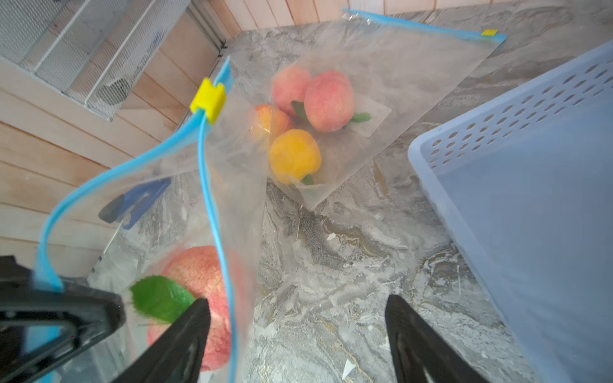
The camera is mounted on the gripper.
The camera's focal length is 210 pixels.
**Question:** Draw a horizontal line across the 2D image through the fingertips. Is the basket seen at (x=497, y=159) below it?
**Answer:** No.

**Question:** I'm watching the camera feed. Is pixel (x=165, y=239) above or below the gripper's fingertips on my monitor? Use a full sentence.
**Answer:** Pixel (x=165, y=239) appears above the gripper's fingertips in the photo.

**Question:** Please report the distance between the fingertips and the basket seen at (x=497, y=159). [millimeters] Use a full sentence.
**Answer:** From the end effector fingertips to the basket seen at (x=497, y=159) it is 271 millimeters.

